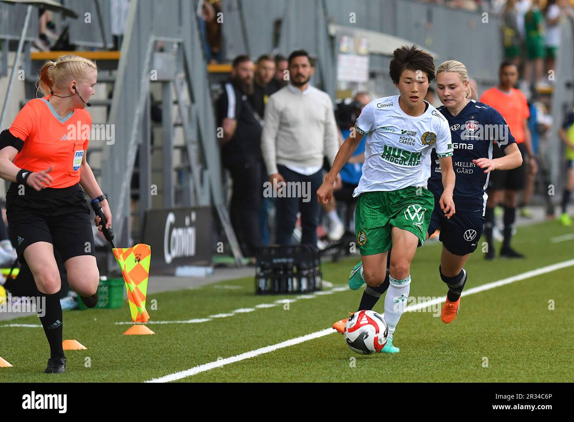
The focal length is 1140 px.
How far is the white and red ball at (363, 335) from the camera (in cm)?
761.3
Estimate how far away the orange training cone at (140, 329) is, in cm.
907.8
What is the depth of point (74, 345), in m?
8.367
